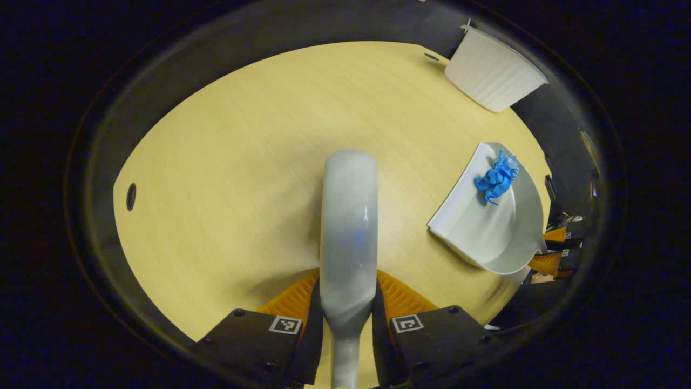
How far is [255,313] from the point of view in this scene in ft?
0.205

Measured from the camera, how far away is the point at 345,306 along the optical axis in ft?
0.306

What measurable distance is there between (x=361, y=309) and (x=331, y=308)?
0.066 ft

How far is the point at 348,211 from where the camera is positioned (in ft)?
0.345

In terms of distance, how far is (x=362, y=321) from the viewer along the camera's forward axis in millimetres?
93

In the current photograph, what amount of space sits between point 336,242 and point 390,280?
57 mm

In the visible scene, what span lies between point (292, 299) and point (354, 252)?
55mm

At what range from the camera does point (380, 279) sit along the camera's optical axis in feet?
0.377

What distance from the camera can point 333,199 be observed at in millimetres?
108

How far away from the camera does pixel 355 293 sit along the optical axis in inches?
3.74

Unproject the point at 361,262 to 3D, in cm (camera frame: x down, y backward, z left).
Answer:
(4.5, -9.9, -1.0)

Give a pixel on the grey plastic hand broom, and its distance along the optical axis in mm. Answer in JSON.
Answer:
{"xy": [347, 227], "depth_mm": 103}

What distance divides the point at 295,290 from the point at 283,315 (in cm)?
2.9

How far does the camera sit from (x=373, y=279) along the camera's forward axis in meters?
0.100

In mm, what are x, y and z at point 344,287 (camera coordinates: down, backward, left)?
(65, -96, 1)
